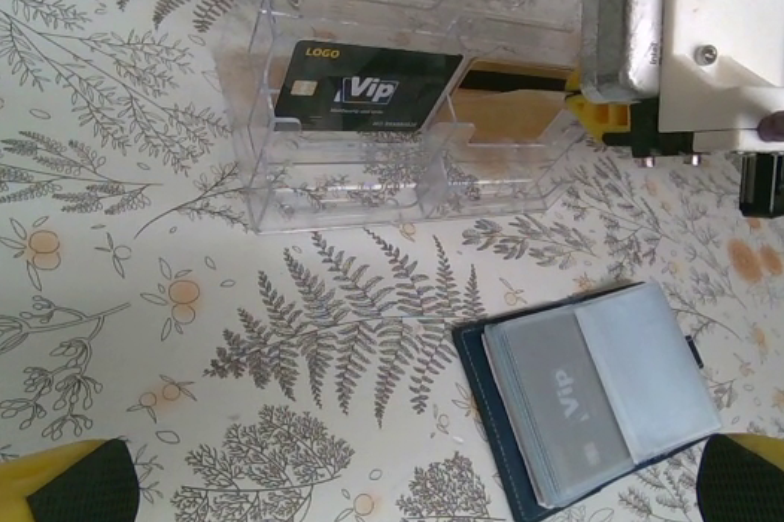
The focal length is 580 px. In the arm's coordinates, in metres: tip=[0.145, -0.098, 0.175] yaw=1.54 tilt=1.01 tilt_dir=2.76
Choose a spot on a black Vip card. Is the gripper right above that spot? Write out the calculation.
Black Vip card: at (342, 87)
Going straight down, the gripper lands at: (208, 510)
Error right in the image ≈ 0.022 m
Error up in the image ≈ 0.173 m
Image right, in the arm's axes = (cos(yaw), sin(yaw)) = (cos(1.54), sin(1.54)) = (0.031, 1.000)
Image up, in the arm's axes = (-sin(yaw), cos(yaw)) = (-1.000, 0.031)
Move = error right × image right + error up × image up = 0.022 × (0.031, 1.000) + 0.173 × (-1.000, 0.031) = (-0.172, 0.027) m
Target = tip + move = (0.145, -0.098) + (-0.172, 0.027) = (-0.027, -0.071) m
Distance to move = √((-0.172)² + 0.027²) = 0.174 m
Lined up (within 0.02 m)? 0.174 ≥ 0.02, so no
